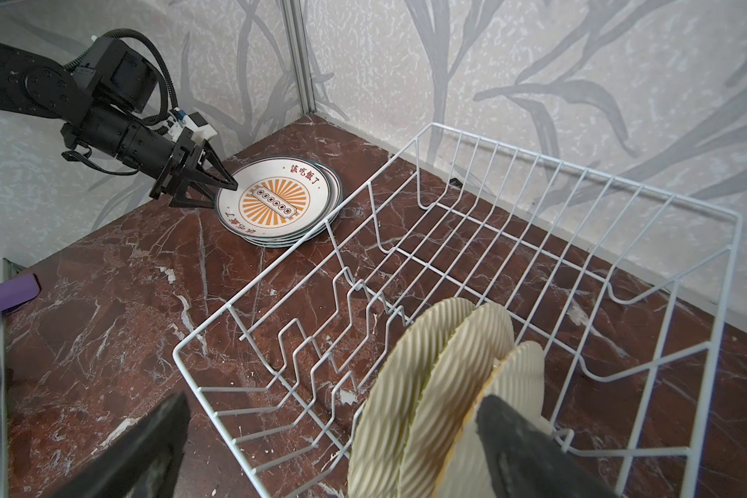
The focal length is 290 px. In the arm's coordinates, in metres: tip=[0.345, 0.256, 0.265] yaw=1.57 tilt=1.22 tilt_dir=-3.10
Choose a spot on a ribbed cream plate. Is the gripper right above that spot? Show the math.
Ribbed cream plate: pixel (381, 434)
Spot straight below the gripper: (355, 468)
Error right in the image: about 0.018 m
Error up in the image: about 0.015 m
Image right, in the arm's axes = (cos(yaw), sin(yaw)) = (cos(1.57), sin(1.57)) = (0.001, 1.000)
Image up, in the arm's axes = (-sin(yaw), cos(yaw)) = (-1.000, 0.001)
Move = error right * image right + error up * image up = 0.018 * (0.001, 1.000) + 0.015 * (-1.000, 0.001) = (-0.015, 0.018) m
New position = tip + move = (0.345, 0.256) + (-0.015, 0.018) = (0.330, 0.274) m
Length of the move = sqrt((-0.015)^2 + 0.018^2) = 0.023 m
Lined up (within 0.02 m)? 0.023 >= 0.02, so no
